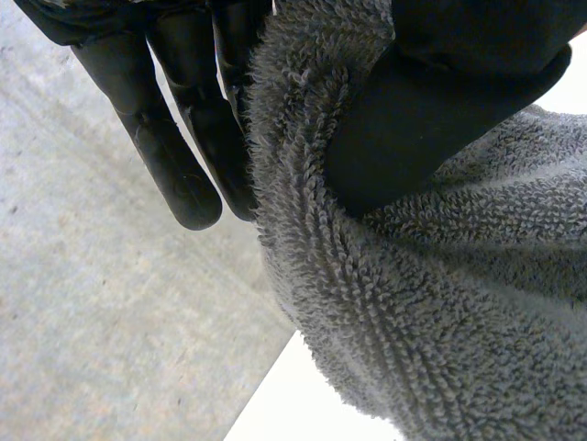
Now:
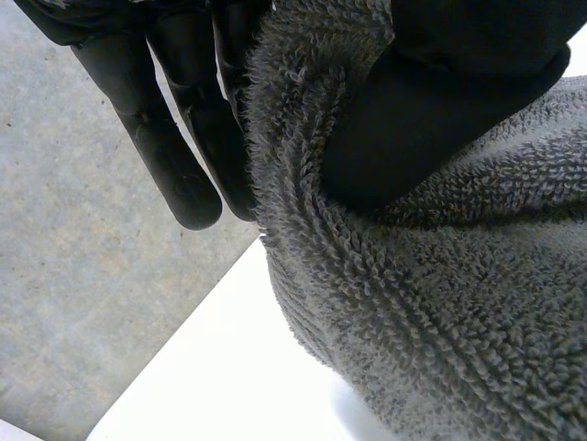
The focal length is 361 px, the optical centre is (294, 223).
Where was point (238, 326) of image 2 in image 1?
out of view
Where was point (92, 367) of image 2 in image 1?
out of view
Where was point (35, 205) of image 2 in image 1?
[32, 394]
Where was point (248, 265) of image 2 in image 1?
[247, 429]
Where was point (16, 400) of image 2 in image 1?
out of view
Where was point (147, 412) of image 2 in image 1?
out of view
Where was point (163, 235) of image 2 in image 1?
[161, 405]
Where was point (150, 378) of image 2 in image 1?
out of view
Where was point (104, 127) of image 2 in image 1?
[104, 305]
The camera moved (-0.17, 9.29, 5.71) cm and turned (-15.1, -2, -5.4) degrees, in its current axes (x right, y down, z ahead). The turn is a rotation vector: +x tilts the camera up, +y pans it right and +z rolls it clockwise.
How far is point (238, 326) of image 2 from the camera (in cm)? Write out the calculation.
Same point in image 1: out of view, so can't triangulate
Depth ≈ 44.3 cm
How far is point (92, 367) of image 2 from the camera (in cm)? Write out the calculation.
Same point in image 1: out of view, so can't triangulate
Depth ≈ 55.7 cm
